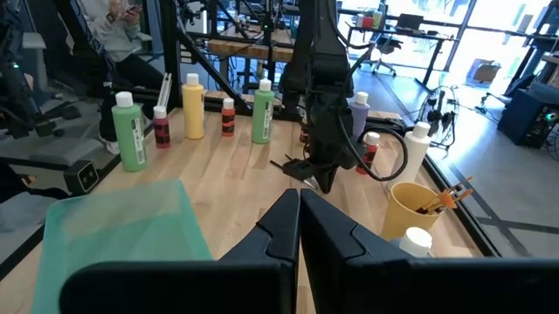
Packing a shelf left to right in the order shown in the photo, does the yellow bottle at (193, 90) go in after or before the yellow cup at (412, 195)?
Before.
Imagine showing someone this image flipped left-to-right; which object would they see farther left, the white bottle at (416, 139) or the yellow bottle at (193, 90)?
The white bottle.
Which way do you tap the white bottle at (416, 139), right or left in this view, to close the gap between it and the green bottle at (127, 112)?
Left.
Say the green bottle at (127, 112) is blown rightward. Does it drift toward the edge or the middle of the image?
The middle.
